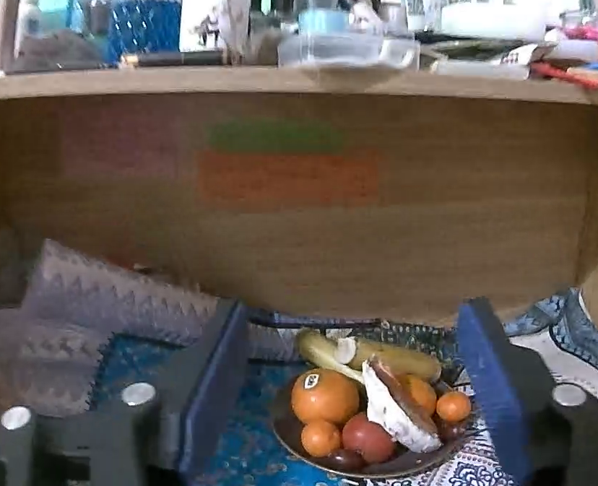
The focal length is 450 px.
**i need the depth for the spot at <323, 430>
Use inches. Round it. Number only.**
15

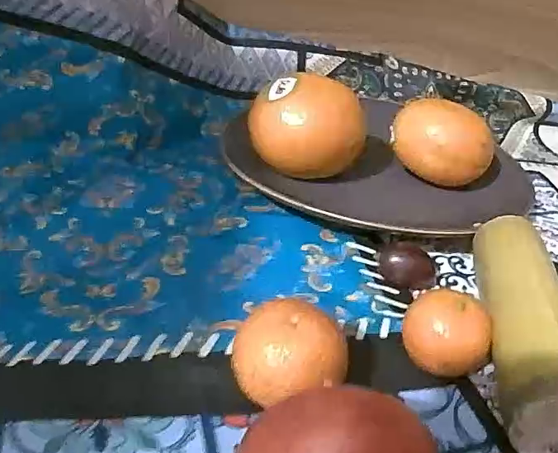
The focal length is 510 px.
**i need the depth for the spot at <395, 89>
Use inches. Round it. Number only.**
17

